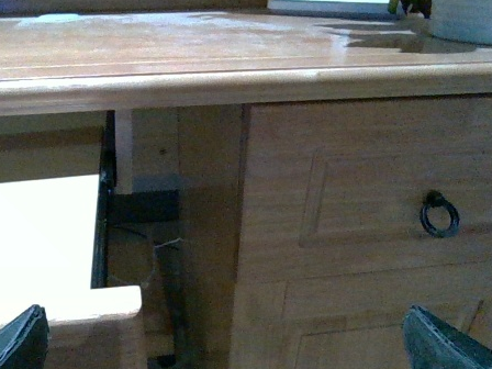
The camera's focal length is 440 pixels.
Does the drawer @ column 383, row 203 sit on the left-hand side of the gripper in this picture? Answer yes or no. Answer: no
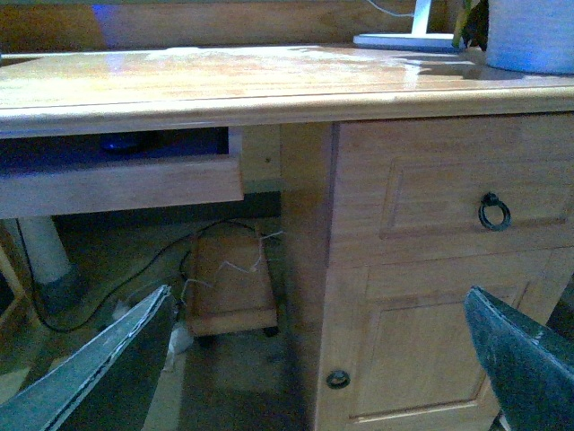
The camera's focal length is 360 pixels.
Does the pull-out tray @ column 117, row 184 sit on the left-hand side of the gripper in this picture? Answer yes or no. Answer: yes
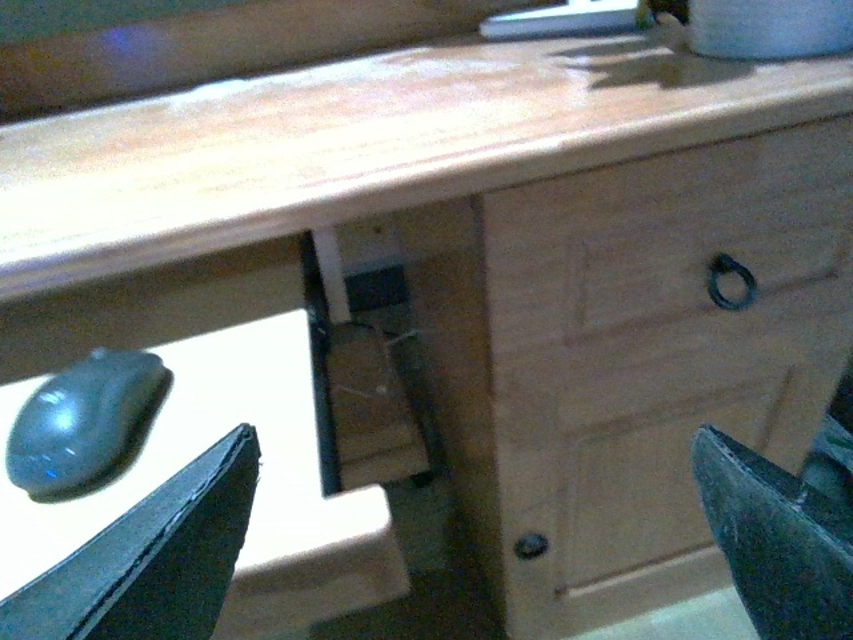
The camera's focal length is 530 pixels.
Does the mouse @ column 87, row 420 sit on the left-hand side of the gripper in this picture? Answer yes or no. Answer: yes
